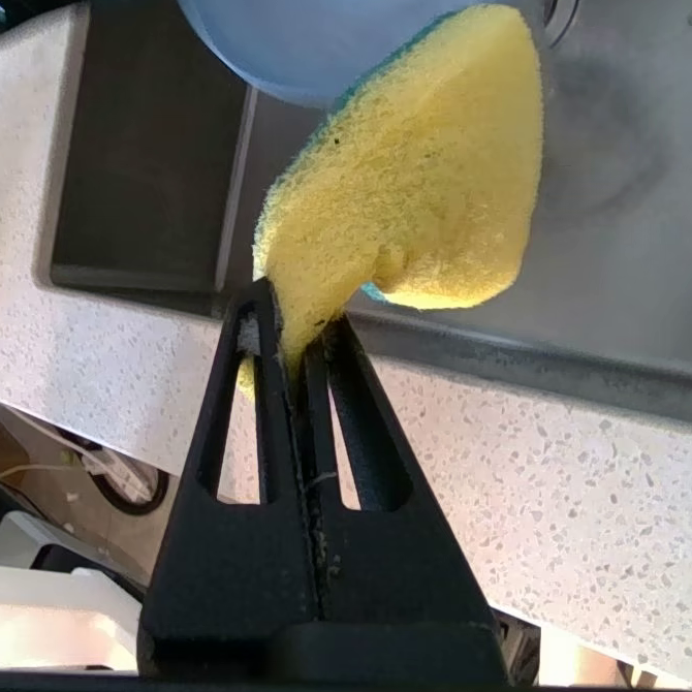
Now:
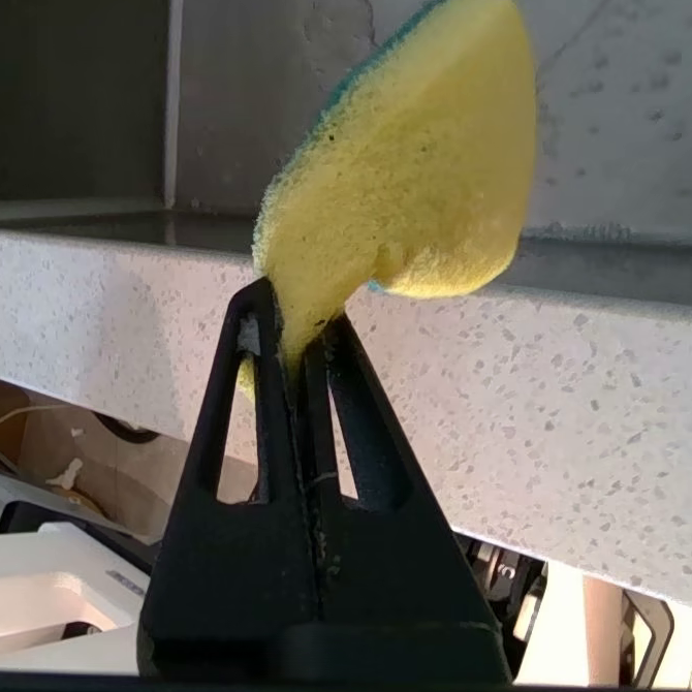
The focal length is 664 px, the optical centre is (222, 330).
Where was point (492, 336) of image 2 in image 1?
[527, 431]
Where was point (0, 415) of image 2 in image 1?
[3, 470]
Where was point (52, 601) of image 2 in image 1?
[88, 639]
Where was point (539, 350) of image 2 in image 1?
[568, 447]
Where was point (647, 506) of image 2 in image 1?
[654, 591]
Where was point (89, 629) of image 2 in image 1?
[105, 668]
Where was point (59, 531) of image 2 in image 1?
[91, 576]
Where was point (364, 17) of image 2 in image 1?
hidden
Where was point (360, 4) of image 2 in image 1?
hidden
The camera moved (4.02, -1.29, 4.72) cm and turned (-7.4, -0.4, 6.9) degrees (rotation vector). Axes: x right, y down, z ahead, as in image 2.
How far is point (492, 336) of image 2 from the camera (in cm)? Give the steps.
In image 1: (527, 431)
Lens distortion: small
Corrected for the turn = (527, 431) rotated by (7.4, 0.4, -6.9) degrees = (535, 308)
Shift in x = 535 - 492 = 43 px
Pixels from centre = 535 - 222 = 313 px
Depth = (focal length * move right - pixels from centre * move ahead) / shift = (664 * 4.02 - 313 * 4.72) / 43 = (2669.28 - 1477.36) / 43 = 1191.92 / 43 = 27.7 cm
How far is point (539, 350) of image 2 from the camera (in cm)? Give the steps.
In image 1: (568, 447)
Lens distortion: small
Corrected for the turn = (568, 447) rotated by (7.4, 0.4, -6.9) degrees = (577, 318)
Shift in x = 577 - 539 = 38 px
Pixels from centre = 577 - 222 = 355 px
Depth = (focal length * move right - pixels from centre * move ahead) / shift = (664 * 4.02 - 355 * 4.72) / 38 = (2669.28 - 1675.6) / 38 = 993.68 / 38 = 26.1 cm
